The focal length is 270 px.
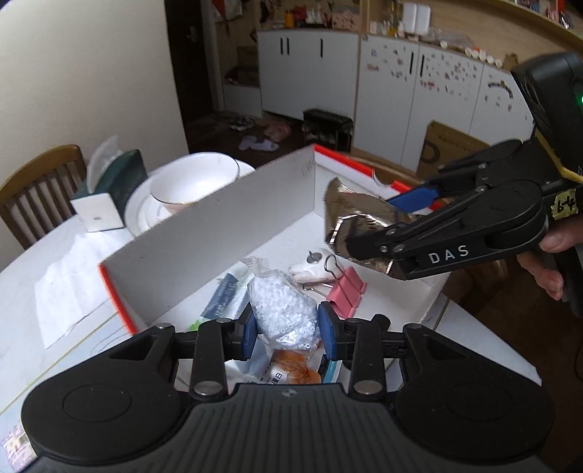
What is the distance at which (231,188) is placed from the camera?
10.54 inches

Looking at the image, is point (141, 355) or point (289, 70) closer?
point (141, 355)

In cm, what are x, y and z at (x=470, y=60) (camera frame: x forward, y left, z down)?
(100.5, -101.2, -101.2)

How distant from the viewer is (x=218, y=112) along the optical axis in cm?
276.4

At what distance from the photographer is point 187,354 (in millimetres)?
91

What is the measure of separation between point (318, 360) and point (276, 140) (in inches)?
87.53

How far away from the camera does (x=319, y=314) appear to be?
0.137 metres

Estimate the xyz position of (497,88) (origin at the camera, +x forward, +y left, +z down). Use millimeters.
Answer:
(981, -1150, -848)

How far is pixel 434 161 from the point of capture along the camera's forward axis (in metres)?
1.408

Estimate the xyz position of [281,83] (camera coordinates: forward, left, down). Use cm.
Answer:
(203.2, 5.8, -134.7)

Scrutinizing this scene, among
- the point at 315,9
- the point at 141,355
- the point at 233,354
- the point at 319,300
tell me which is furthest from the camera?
the point at 315,9

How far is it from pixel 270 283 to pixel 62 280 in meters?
0.369

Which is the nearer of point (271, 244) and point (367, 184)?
point (367, 184)

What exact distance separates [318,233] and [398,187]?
132mm

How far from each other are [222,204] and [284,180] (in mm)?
86

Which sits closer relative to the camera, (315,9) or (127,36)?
(127,36)

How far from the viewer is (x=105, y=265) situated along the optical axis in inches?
7.75

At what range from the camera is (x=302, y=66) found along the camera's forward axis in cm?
179.4

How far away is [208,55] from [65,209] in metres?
2.383

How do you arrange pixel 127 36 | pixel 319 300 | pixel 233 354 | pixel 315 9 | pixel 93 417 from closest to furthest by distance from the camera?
pixel 93 417 → pixel 233 354 → pixel 319 300 → pixel 127 36 → pixel 315 9

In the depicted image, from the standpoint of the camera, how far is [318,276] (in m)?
0.285

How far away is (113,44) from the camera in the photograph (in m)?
0.671

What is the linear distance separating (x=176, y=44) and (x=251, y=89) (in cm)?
96.9
